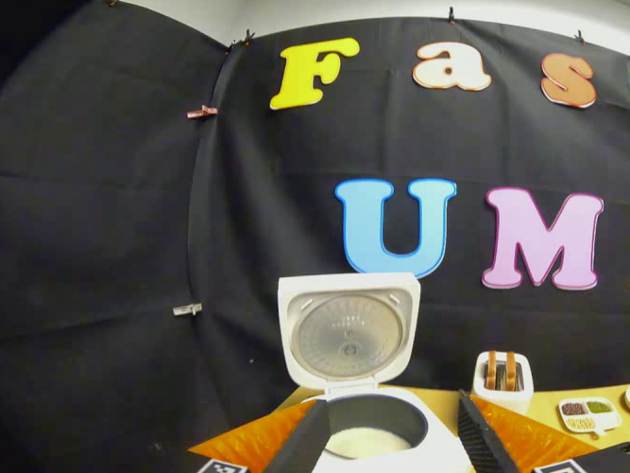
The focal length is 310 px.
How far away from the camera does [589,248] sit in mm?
564

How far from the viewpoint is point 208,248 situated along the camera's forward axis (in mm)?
969

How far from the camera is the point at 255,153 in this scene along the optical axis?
0.934m

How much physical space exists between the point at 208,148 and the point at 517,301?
1.109m

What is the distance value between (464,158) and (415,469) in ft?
2.638

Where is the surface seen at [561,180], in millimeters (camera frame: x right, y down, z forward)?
(642, -199, 601)

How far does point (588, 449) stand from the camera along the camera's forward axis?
4.2 centimetres

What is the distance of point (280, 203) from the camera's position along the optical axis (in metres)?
0.908

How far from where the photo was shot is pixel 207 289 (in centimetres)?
96.7

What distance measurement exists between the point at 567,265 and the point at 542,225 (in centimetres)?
14.7

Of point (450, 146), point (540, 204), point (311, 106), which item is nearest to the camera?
point (540, 204)

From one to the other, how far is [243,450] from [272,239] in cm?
82.9

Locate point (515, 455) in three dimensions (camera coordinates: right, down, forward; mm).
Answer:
(62, 84, 59)

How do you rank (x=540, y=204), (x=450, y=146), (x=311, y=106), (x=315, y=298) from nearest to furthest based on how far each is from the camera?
(x=315, y=298), (x=540, y=204), (x=450, y=146), (x=311, y=106)

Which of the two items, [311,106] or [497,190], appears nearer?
[497,190]

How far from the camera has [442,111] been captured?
2.459 feet

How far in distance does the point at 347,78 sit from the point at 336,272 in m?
0.691

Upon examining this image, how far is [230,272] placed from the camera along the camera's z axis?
3.150 ft

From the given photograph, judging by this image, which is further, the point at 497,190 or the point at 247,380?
the point at 247,380

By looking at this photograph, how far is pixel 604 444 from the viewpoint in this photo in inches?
9.67

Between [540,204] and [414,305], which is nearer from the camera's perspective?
[414,305]

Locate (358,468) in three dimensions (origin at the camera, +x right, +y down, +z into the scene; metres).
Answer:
(0.030, 0.322, 0.267)

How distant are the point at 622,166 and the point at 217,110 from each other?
4.383 feet
